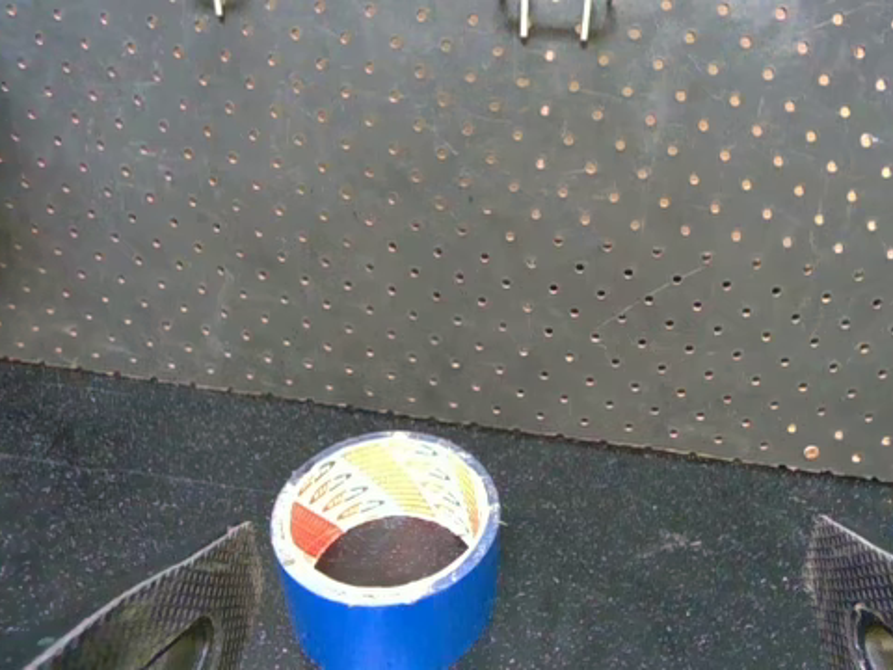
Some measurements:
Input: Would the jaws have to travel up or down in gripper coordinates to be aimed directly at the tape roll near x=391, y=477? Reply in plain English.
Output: Move the gripper down.
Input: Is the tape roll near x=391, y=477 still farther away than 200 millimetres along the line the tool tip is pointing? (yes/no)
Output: No.
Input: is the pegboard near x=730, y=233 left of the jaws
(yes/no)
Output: No.
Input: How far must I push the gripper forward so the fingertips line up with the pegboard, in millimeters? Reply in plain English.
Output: 222 millimetres ahead.
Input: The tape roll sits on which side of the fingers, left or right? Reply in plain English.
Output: For the tape roll, it's left.
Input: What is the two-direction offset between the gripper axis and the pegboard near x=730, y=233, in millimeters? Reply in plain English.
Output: It's 93 millimetres right and 23 millimetres down in the gripper's frame.
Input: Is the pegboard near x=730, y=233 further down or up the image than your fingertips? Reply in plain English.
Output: In the image, the pegboard near x=730, y=233 appears further up.
